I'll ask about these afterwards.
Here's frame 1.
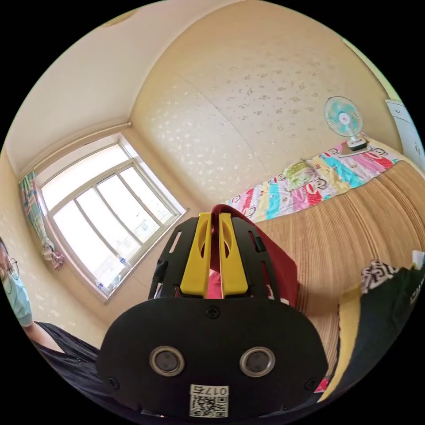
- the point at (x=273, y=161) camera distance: 4.5 ft
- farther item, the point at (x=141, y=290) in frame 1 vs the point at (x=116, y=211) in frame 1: The point at (x=116, y=211) in frame 1
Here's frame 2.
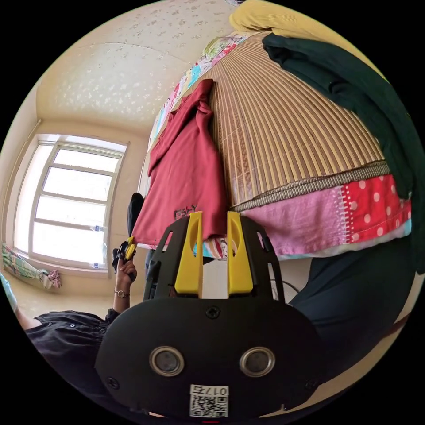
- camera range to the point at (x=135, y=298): 4.4 ft
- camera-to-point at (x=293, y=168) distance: 0.4 ft
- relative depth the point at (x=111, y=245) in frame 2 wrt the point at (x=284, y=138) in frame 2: 3.8 ft
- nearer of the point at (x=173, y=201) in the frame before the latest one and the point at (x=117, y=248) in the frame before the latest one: The point at (x=117, y=248) in the frame before the latest one
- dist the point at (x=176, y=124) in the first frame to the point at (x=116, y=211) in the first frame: 5.6 ft
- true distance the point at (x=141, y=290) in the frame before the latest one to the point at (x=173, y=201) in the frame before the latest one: 5.2 ft
